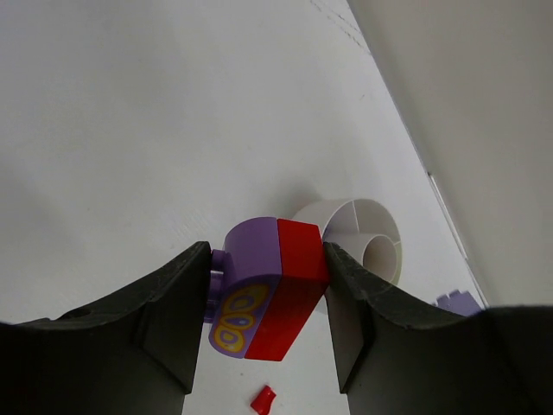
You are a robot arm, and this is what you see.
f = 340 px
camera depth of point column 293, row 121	0.466m.
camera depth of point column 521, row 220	0.617m.
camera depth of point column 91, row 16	0.329m.
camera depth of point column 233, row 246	0.135m.
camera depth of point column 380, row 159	0.568m.
